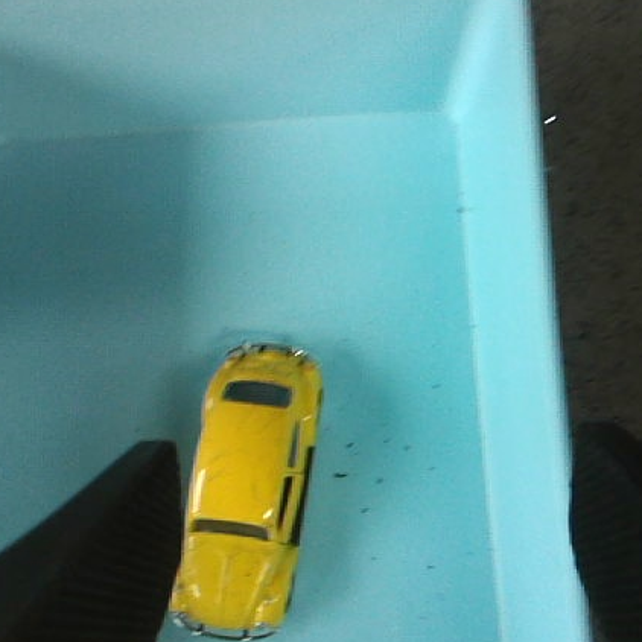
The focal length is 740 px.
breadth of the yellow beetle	4.4 centimeters.
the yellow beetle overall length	11.5 centimeters.
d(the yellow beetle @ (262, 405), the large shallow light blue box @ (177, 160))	13.1 centimeters.
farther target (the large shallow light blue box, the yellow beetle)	The large shallow light blue box.
